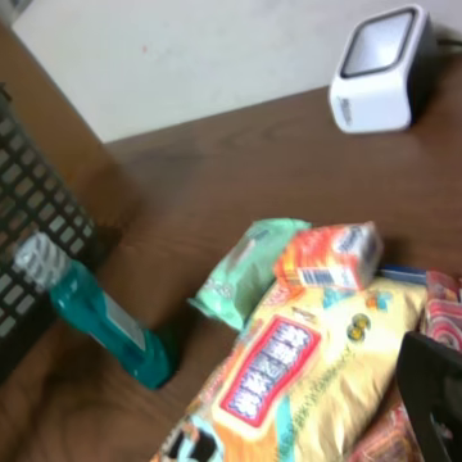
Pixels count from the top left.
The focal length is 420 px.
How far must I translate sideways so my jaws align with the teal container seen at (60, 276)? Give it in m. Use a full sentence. Lining my fingers up with the teal container seen at (60, 276) takes a sideways move of 0.092 m left.
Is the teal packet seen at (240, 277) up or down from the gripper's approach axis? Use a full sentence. To aim directly at the teal packet seen at (240, 277), the end effector must shift, in its own frame, down.
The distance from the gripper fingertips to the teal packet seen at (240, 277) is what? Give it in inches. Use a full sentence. The gap between the jaw tips and the teal packet seen at (240, 277) is about 10.9 in.
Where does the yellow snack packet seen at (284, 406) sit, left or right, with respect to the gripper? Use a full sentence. In this image, the yellow snack packet seen at (284, 406) sits on the gripper's right.
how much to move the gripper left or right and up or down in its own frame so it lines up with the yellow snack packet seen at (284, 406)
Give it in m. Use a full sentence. To line the gripper up with the yellow snack packet seen at (284, 406) in its own frame, it should move 0.066 m right and 0.135 m down.
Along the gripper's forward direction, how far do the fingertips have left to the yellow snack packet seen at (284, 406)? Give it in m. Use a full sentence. In the gripper's forward direction, the gap from the tips to the yellow snack packet seen at (284, 406) measures 0.117 m.
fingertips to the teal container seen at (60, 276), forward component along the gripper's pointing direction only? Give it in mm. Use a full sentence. Projected onto the approach axis, the distance from the fingertips to the teal container seen at (60, 276) comes to 210 mm.
